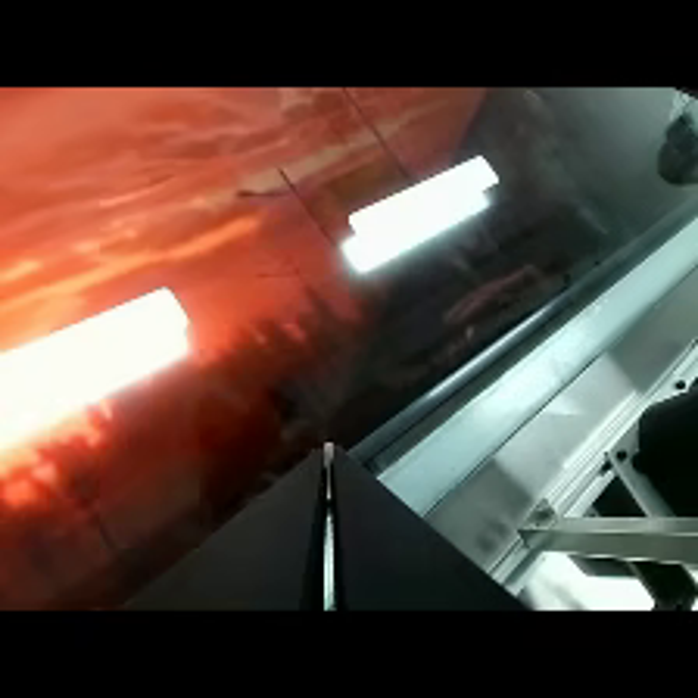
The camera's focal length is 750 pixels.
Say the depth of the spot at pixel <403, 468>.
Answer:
Maybe 19.6 inches.
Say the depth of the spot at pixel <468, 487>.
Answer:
Maybe 20.7 inches.
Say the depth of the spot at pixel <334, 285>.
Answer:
Maybe 21.3 inches.
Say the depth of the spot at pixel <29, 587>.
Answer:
Maybe 14.3 inches.
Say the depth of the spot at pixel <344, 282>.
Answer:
Maybe 21.5 inches.
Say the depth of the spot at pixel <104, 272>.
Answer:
Maybe 17.5 inches.
